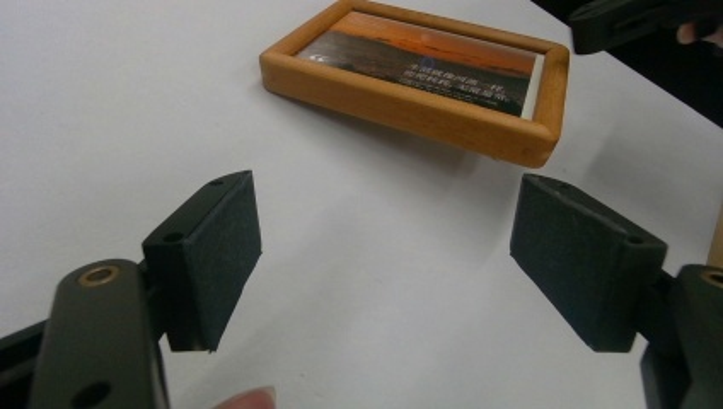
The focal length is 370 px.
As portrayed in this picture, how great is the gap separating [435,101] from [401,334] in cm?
11.4

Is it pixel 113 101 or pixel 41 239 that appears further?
pixel 113 101

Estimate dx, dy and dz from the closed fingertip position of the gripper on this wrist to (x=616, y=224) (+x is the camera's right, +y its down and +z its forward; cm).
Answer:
(4.3, 0.2, -3.5)

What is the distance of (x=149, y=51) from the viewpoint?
220 mm

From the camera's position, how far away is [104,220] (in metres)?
0.152

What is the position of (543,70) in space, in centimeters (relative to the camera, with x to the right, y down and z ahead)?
(10.9, -8.1, 22.2)

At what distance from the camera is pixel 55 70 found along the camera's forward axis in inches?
7.55

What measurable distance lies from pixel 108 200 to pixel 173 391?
3.39 inches

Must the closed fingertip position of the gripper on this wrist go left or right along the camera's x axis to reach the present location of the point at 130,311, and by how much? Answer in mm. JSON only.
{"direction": "left", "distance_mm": 48}

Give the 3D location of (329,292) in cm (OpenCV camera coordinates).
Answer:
(-1.4, 3.8, 16.2)

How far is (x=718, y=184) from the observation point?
1.046 feet

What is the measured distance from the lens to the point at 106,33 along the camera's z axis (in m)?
0.219

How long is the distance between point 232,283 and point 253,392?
0.064 m

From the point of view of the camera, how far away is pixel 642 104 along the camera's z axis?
373mm

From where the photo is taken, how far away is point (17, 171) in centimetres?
15.5

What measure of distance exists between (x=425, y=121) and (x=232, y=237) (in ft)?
0.430

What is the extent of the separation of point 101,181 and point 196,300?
0.125m

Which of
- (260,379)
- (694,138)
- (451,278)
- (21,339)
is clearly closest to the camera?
(21,339)

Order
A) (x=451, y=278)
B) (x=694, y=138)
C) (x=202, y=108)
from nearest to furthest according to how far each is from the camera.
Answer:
(x=451, y=278), (x=202, y=108), (x=694, y=138)

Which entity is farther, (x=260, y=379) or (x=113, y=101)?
(x=113, y=101)

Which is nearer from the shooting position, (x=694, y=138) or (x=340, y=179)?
(x=340, y=179)

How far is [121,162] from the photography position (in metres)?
0.171

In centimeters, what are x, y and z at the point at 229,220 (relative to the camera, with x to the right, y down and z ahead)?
(-3.1, 0.4, 8.8)

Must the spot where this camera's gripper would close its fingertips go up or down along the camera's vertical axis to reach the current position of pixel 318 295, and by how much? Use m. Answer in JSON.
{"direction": "down", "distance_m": 0.037}

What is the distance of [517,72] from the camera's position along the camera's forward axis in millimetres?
219

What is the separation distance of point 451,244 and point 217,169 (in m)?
0.126

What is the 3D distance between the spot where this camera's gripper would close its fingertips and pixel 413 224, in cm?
8.9
